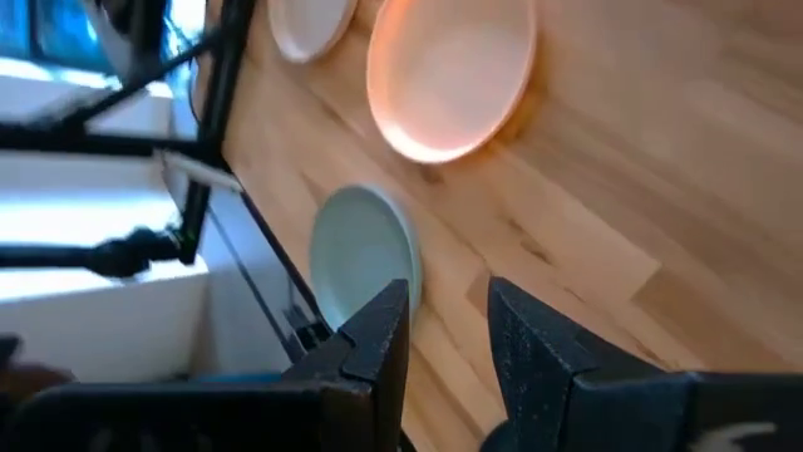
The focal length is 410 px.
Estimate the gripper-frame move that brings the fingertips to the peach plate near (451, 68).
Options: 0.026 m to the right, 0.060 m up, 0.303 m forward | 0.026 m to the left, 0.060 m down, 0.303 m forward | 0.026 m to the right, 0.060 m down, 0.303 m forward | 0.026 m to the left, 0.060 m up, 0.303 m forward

0.026 m to the right, 0.060 m up, 0.303 m forward

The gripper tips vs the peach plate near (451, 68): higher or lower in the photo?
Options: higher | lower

lower

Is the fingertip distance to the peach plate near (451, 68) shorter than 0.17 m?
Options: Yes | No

No

